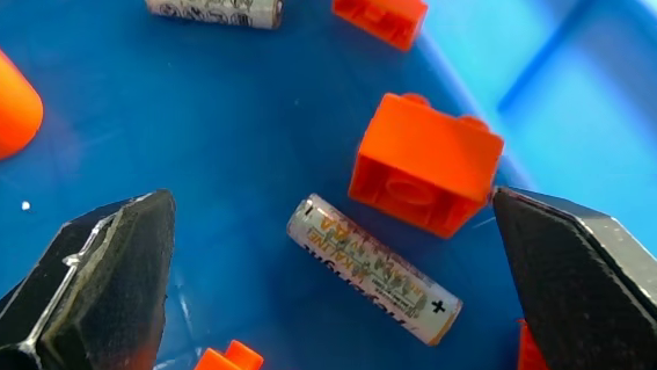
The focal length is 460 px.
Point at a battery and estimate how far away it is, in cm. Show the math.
Pixel: (403, 291)
Edges: (294, 213), (448, 326)
Size in the image = √((448 − 294)² + (326 − 213)²) = 191 px
Physical size ≈ 4.6 cm
Depth = focal length × physical size / size in the image = 460 × 4.6 / 191 = 11.1 cm
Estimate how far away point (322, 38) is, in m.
0.16
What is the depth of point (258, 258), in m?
0.13
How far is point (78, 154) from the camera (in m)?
0.14
